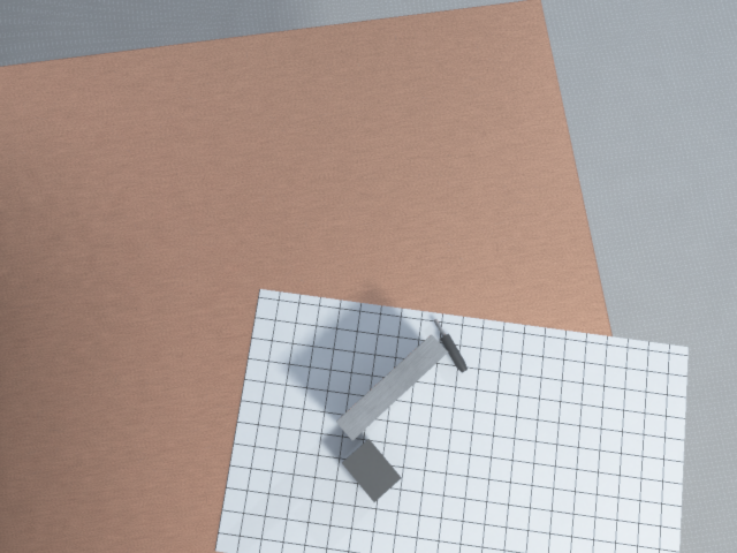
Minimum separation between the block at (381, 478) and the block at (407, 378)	8mm
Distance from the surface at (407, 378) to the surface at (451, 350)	80mm
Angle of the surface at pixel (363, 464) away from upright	90°
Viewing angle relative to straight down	12°
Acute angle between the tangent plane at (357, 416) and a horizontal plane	0°
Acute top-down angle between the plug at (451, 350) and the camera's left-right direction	61°
